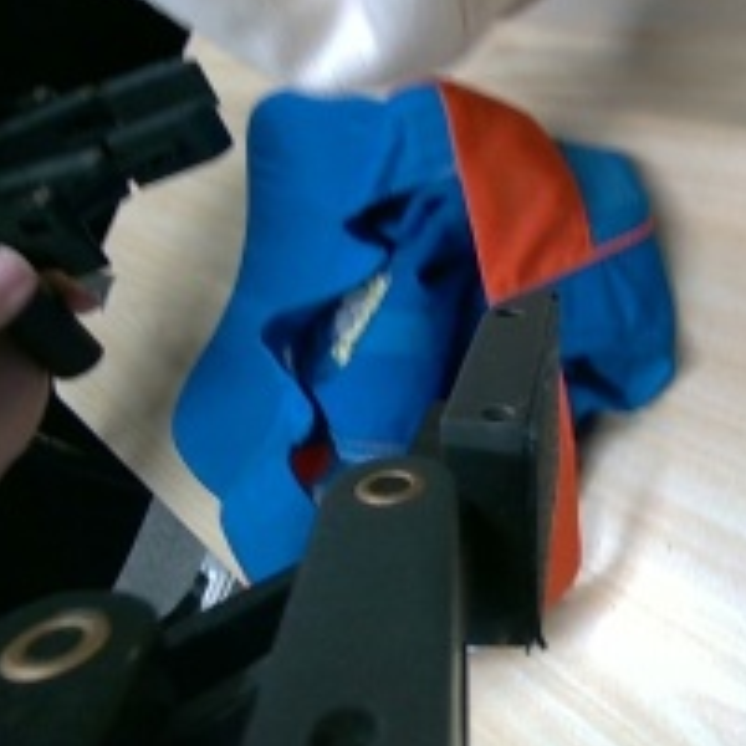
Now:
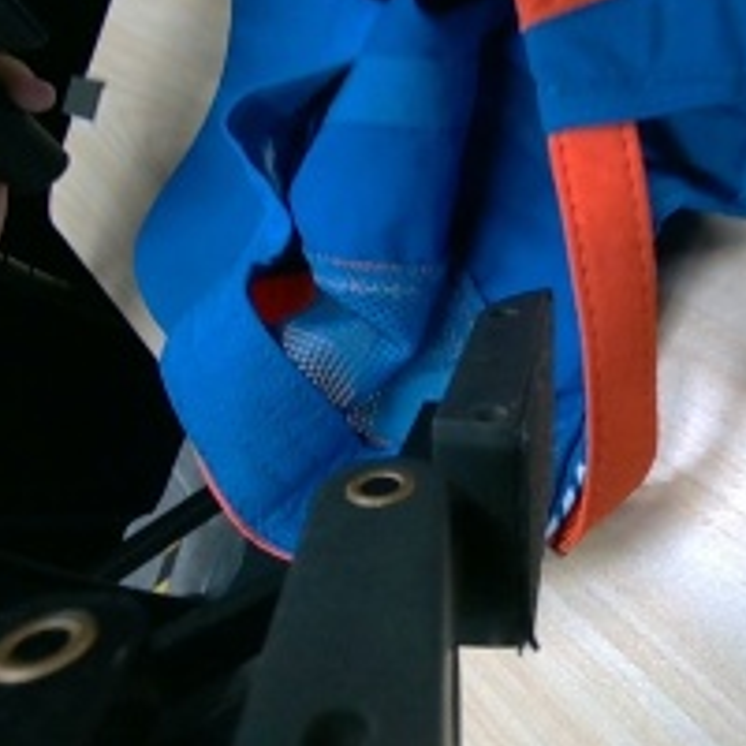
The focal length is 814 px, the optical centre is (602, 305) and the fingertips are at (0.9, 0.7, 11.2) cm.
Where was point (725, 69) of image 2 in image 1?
[612, 325]
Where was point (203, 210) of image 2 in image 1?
[233, 398]
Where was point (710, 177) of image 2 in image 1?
[606, 382]
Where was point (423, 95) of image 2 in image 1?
[422, 334]
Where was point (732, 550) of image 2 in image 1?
[643, 633]
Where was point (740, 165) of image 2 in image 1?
[624, 376]
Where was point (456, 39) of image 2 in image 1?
[442, 300]
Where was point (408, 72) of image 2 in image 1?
[412, 320]
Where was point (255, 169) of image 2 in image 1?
[280, 367]
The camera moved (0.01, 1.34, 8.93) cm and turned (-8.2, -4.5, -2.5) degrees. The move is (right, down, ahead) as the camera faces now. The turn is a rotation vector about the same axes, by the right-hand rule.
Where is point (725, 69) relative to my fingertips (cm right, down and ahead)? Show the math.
In image 1: (612, 325)
Lens distortion: small
With the camera's turn undone = (612, 325) rotated by (8.2, 4.5, 2.5) degrees = (678, 210)
Parallax in y = 210 - 69 = 141 px
Pixels from centre = 210 - 305 = -95 px
Depth = (focal length × move down - pixels from centre × move ahead) / parallax = (814 × 1.34 - (-95) × 8.93) / 141 = (1090.76 - (-848.35)) / 141 = 1939.11 / 141 = 13.8 cm
Right of the camera = (x - centre x) × depth / focal length = (725 - 602) × 13.8 / 814 = 2.1 cm
Down from the camera = (y - centre y) × depth / focal length = (69 - 305) × 13.8 / 814 = -4.0 cm
From the fingertips = (right, down, depth) - fingertips = (2.1, -4.0, 13.8) - (0.9, 0.7, 11.2) = (1.2, -4.7, 2.6) cm
Would closing now pinch that exact spot? no
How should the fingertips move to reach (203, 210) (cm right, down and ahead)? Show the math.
In image 1: (233, 398)
Lens distortion: small
With the camera's turn undone = (233, 398) rotated by (8.2, 4.5, 2.5) degrees = (308, 266)
Parallax in x = 308 - 203 = 105 px
Pixels from centre = 308 - 602 = -294 px
Depth = (focal length × move right - pixels from centre × move ahead) / parallax = (814 × 0.01 - (-294) × 8.93) / 105 = (8.14 - (-2625.42)) / 105 = 2633.56 / 105 = 25.1 cm
Right of the camera = (x - centre x) × depth / focal length = (203 - 602) × 25.1 / 814 = -12.3 cm
Down from the camera = (y - centre y) × depth / focal length = (210 - 305) × 25.1 / 814 = -2.9 cm
From the fingertips = (right, down, depth) - fingertips = (-12.3, -2.9, 25.1) - (0.9, 0.7, 11.2) = (-13.2, -3.6, 13.9) cm
Would closing now pinch that exact spot? no
